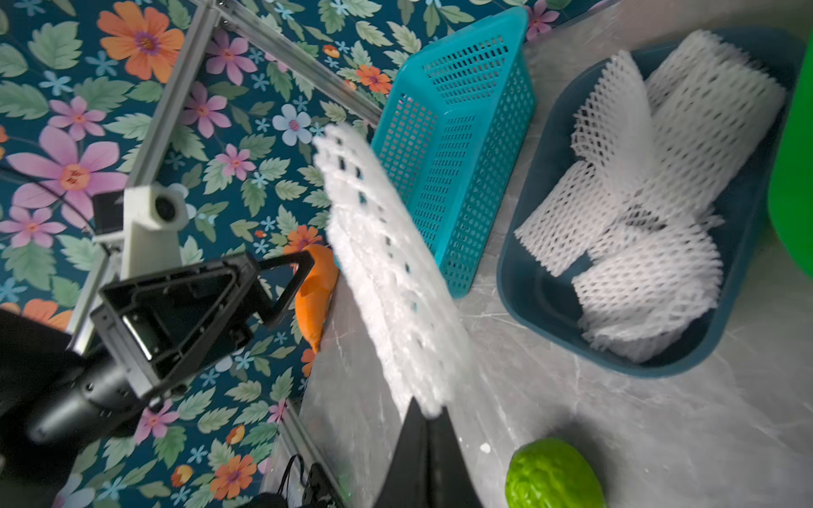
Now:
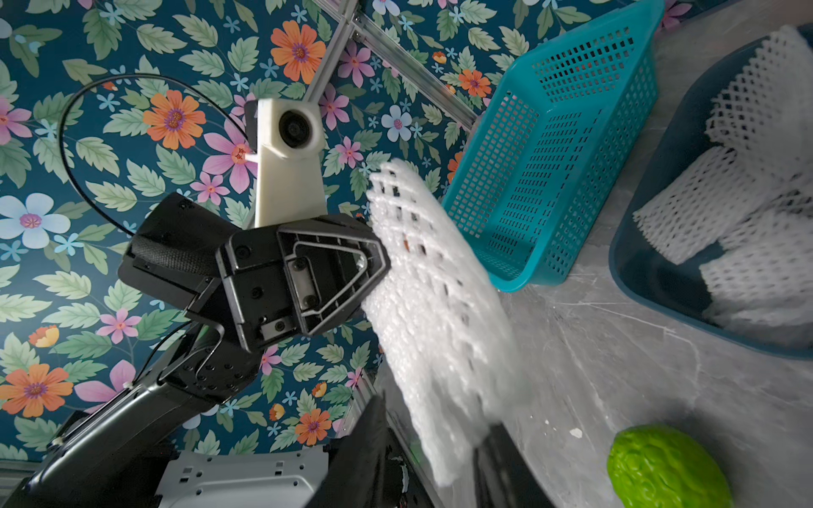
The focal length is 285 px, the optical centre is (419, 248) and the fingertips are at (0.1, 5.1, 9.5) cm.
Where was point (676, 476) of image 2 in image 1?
[557, 499]
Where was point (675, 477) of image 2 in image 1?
[557, 500]
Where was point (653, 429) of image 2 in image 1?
[541, 449]
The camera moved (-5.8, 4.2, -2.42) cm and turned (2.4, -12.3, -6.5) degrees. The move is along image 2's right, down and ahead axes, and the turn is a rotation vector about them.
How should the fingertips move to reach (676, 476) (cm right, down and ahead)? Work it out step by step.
Same point in image 1: (557, 499)
Lens distortion: small
With the camera's turn undone = (557, 499) rotated by (-2.4, 12.3, 6.5) degrees = (613, 578)
Parallax in y = 578 − 476 = 102 px
Pixels from centre = 578 − 248 = 330 px
Depth = (focal length × move down − pixels from centre × move ahead) / parallax = (285 × 4.2 − 330 × (-2.42)) / 102 = (1197 − (-798.6)) / 102 = 1995.6 / 102 = 19.6 cm
Right of the camera ≈ 17.7 cm
Down from the camera ≈ 14.8 cm
Offset = (right, down, depth) − fingertips = (17.7, 14.8, 19.6) − (0.1, 5.1, 9.5) = (17.6, 9.7, 10.1) cm
Between the fingers? no
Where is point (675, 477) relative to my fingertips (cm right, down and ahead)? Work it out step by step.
Same point in image 1: (557, 500)
Lens distortion: small
With the camera's turn undone = (557, 500) rotated by (-2.4, 12.3, 6.5) degrees = (613, 579)
Parallax in y = 579 − 477 = 102 px
Pixels from centre = 579 − 248 = 331 px
Depth = (focal length × move down − pixels from centre × move ahead) / parallax = (285 × 4.2 − 331 × (-2.42)) / 102 = (1197 − (-801.02)) / 102 = 1998.02 / 102 = 19.6 cm
Right of the camera ≈ 17.6 cm
Down from the camera ≈ 14.8 cm
Offset = (right, down, depth) − fingertips = (17.6, 14.8, 19.6) − (0.1, 5.1, 9.5) = (17.5, 9.7, 10.1) cm
Between the fingers? no
